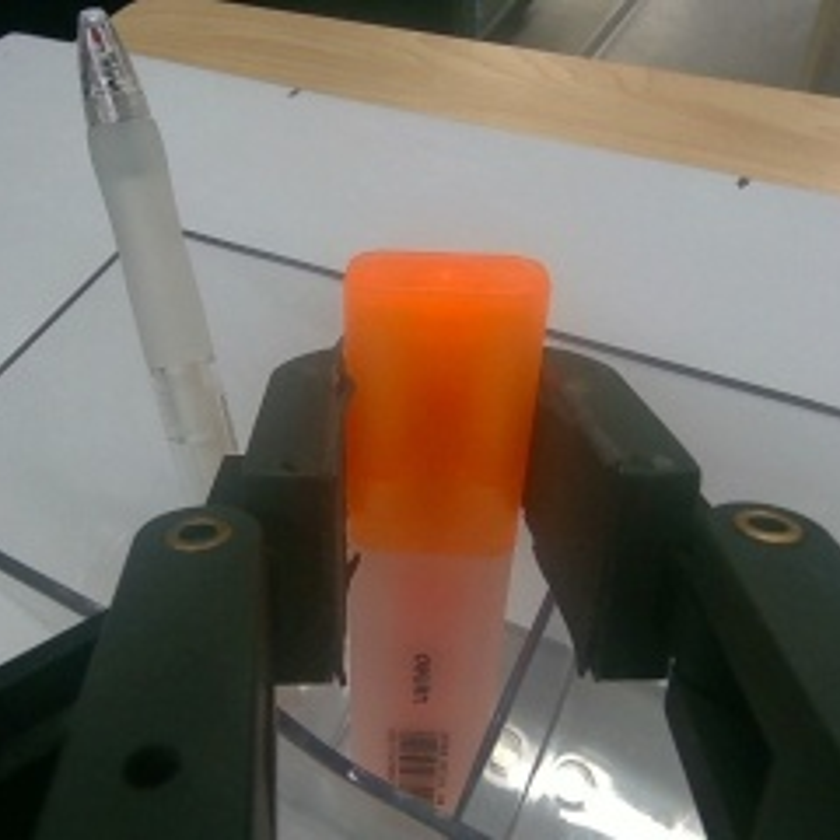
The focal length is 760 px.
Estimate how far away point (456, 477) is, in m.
0.098
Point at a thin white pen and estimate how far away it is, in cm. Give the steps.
Location: (131, 162)
Edge pixels: (122, 260), (183, 244)
Size in pixels = sqrt((183 - 122)**2 + (260 - 244)**2) = 63 px
Actual size ~ 1.0 cm
Distance = focal length * actual size / size in pixels = 760 * 1.0 / 63 = 12.1 cm
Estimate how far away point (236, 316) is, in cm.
26.5
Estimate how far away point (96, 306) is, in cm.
27.7
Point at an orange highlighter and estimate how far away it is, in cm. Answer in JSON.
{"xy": [442, 309], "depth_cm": 9.4}
